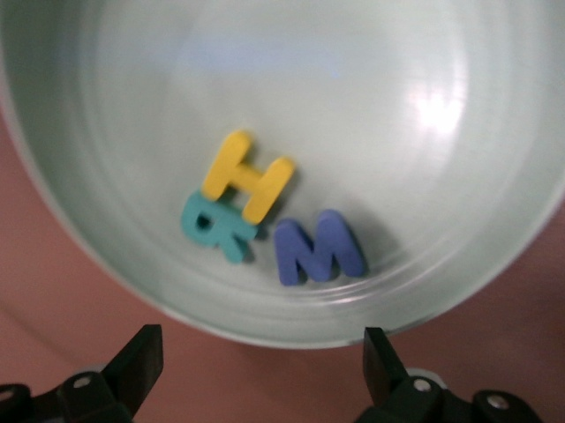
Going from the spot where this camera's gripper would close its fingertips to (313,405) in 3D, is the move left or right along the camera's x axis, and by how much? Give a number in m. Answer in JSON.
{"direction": "right", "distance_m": 0.027}

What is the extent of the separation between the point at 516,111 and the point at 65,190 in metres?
0.177

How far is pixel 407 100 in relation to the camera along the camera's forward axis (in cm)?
13.0

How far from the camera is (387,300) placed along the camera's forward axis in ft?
0.453

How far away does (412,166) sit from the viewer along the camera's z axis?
0.137 metres

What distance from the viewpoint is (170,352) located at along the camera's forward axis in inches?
8.06

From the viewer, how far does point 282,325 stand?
0.481ft

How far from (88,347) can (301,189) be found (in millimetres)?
179

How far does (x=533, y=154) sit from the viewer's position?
0.115m

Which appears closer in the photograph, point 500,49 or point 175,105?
point 500,49

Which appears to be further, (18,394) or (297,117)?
(297,117)

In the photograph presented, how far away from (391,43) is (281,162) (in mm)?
60

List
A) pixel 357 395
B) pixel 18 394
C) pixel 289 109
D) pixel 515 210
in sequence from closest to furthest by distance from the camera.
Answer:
pixel 18 394 → pixel 515 210 → pixel 289 109 → pixel 357 395

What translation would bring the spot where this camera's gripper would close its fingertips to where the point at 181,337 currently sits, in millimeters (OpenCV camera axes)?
(-50, 9, 34)

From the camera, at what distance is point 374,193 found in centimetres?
14.3

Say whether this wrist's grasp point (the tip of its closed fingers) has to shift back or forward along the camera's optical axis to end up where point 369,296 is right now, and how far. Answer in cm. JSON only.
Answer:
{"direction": "back", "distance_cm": 2.2}

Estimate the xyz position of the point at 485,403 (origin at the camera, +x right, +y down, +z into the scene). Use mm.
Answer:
(56, 53, 95)

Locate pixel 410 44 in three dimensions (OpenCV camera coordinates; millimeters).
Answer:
(46, -62, 124)

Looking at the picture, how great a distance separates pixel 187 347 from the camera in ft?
0.656

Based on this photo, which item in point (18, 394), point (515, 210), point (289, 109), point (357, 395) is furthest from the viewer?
point (357, 395)

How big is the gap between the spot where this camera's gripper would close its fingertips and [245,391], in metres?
0.058

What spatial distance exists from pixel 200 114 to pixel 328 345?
112mm

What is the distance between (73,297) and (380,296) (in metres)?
0.181

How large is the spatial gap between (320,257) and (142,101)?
10.5cm

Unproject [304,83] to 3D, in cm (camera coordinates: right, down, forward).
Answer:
(0.7, -5.3, 13.6)

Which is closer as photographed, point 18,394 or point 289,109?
point 18,394

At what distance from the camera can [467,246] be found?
0.128m
